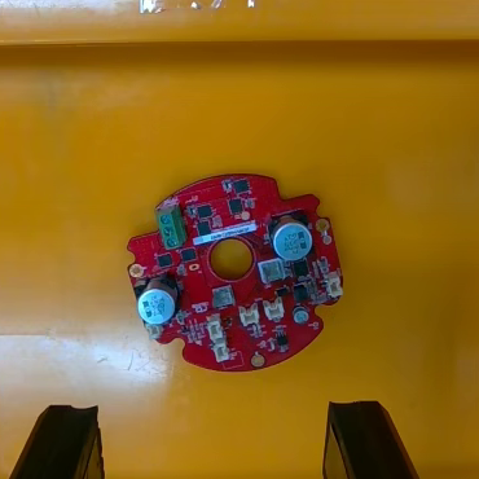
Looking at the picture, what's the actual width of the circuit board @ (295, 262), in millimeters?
about 89mm

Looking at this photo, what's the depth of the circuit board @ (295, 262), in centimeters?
about 22.2cm

